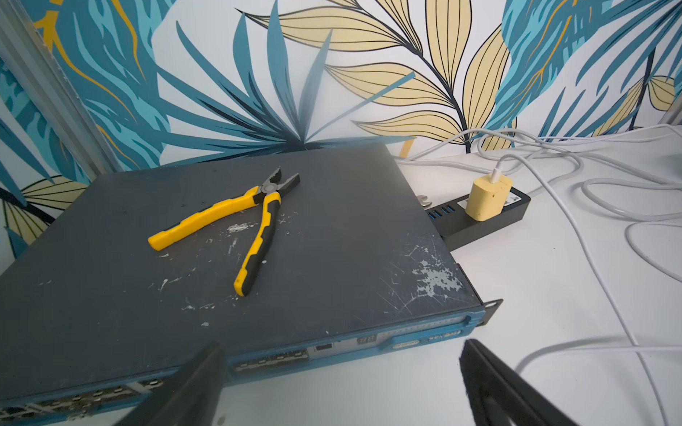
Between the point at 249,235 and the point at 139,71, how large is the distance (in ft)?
0.96

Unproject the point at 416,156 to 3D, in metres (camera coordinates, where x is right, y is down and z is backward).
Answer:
(0.156, -0.110, -0.503)

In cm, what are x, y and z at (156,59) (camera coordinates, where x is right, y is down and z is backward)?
(-25.9, -20.3, -34.2)

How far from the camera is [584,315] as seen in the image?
0.24m

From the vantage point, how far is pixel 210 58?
354mm

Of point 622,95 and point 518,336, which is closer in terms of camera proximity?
point 518,336

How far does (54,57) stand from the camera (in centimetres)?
32.1

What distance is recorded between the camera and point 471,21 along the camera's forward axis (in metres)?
0.39

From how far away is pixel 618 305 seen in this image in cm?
24.4

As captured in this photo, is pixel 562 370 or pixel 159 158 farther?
pixel 159 158

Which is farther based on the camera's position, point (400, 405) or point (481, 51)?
point (481, 51)

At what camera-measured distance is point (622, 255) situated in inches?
11.40

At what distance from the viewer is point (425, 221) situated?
274mm

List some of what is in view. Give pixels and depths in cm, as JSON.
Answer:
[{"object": "yellow charger", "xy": [487, 198], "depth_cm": 28.1}]

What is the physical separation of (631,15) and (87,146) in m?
0.94

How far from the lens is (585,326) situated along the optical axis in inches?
9.07

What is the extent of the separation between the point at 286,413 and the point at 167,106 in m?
0.42

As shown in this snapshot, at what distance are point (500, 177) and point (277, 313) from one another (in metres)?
0.28
